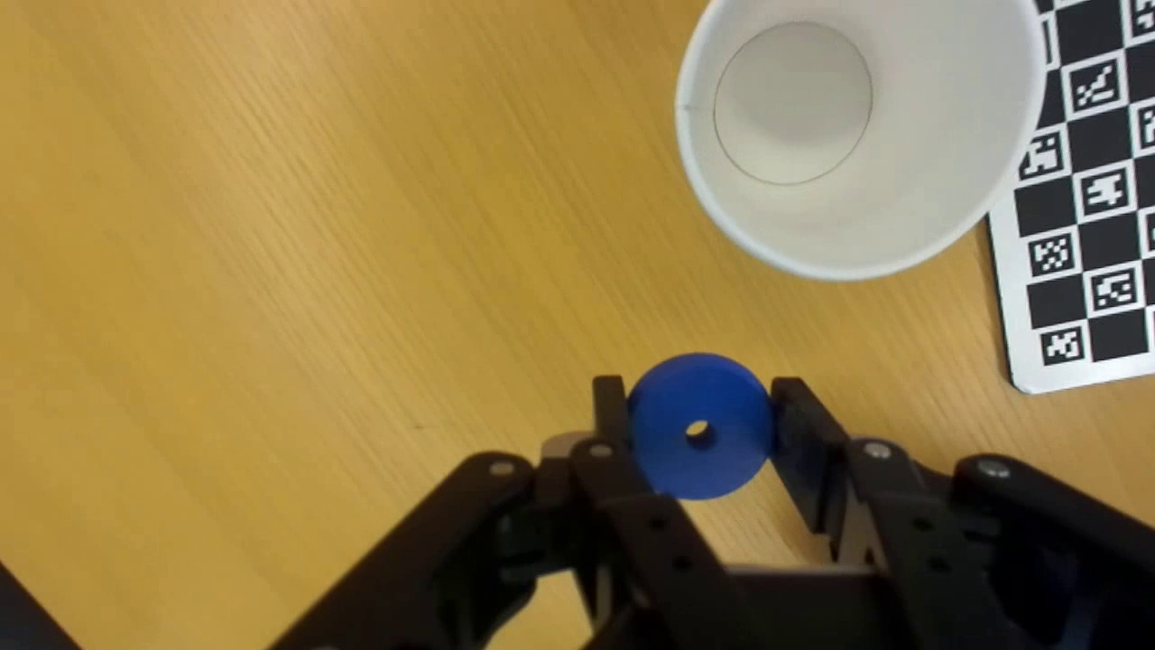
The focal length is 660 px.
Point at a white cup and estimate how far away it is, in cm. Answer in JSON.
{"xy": [860, 102], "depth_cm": 25.9}
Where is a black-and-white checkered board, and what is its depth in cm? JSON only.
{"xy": [1072, 227], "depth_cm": 25.9}
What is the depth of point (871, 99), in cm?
25.8
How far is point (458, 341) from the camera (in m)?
0.321
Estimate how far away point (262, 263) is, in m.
0.324
